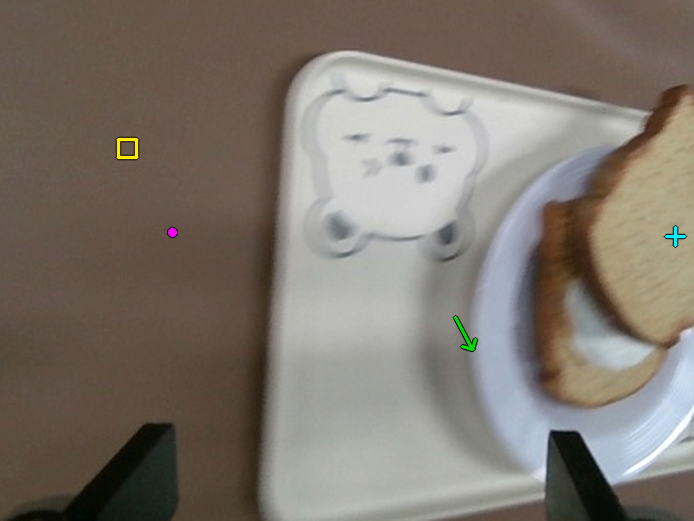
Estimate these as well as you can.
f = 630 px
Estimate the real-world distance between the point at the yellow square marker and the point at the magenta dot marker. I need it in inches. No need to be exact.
~2 in
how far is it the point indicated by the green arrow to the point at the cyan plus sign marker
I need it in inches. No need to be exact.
~6 in
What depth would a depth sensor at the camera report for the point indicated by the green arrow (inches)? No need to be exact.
~16 in
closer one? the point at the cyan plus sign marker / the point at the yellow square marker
the point at the yellow square marker
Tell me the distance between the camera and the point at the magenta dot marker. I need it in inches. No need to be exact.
~13 in
